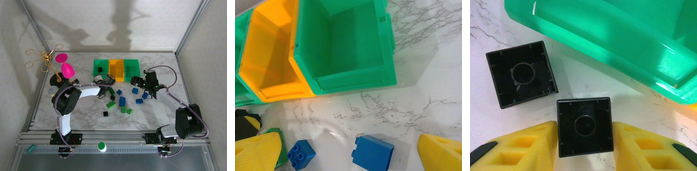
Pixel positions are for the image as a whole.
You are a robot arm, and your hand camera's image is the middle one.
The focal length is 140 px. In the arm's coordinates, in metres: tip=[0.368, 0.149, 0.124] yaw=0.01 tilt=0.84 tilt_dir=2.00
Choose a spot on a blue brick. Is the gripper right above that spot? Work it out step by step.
Blue brick: at (373, 154)
Where the gripper would land: (384, 136)
Gap right in the picture ≈ -0.006 m
Gap up in the picture ≈ -0.018 m
Picture right, in the arm's axes = (cos(yaw), sin(yaw)) = (cos(0.01), sin(0.01)) = (1.000, 0.010)
Picture up, in the arm's axes = (-sin(yaw), cos(yaw)) = (-0.010, 1.000)
Move = gap right × picture right + gap up × picture up = -0.006 × (1.000, 0.010) + (-0.018) × (-0.010, 1.000) = (-0.006, -0.018) m
Goal = tip + move = (0.368, 0.149) + (-0.006, -0.018) = (0.362, 0.131) m
Distance to move = √((-0.006)² + (-0.018)²) = 0.019 m
Lined up (within 0.02 m)? 0.019 < 0.02, so yes
